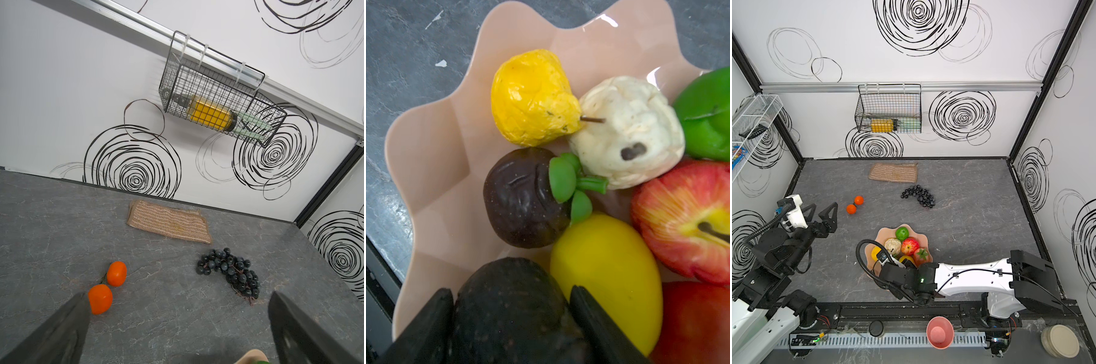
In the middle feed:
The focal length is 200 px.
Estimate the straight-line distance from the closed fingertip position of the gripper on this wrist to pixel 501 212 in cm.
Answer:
4.0

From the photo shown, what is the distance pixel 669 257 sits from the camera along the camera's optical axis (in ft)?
0.407

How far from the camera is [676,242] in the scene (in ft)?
0.394

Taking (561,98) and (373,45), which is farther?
(373,45)

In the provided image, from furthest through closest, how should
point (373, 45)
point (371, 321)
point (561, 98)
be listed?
1. point (373, 45)
2. point (371, 321)
3. point (561, 98)

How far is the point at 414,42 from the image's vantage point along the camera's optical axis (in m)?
0.170

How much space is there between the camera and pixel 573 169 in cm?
11.8

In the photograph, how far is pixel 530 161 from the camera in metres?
0.116

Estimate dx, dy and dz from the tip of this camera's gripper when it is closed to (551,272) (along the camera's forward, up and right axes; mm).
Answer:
(27, 1, 20)

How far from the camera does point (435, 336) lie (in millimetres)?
66

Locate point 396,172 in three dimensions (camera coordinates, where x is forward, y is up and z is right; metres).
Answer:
(0.096, 0.004, -0.081)

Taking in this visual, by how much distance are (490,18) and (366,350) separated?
0.762ft

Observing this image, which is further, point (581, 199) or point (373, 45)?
point (373, 45)

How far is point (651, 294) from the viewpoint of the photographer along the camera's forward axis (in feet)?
0.373

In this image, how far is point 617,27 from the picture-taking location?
0.150 meters

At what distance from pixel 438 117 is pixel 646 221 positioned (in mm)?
135

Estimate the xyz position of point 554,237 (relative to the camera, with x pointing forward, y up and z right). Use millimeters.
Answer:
(121, -30, 2)

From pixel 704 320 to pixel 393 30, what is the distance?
0.970 feet

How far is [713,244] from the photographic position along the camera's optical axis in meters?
0.116

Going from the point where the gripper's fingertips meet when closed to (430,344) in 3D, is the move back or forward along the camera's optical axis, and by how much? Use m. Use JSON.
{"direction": "back", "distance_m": 0.031}

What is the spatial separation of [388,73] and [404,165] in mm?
123

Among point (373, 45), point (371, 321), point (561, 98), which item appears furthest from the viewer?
point (373, 45)

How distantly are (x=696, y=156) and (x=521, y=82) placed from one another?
0.114 m

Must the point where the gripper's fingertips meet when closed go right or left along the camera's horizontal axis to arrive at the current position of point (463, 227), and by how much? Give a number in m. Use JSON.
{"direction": "left", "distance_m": 0.040}

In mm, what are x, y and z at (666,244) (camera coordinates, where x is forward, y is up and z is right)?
(123, -32, 61)

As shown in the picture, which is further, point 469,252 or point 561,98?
point 469,252

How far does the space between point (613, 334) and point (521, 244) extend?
6.4 centimetres
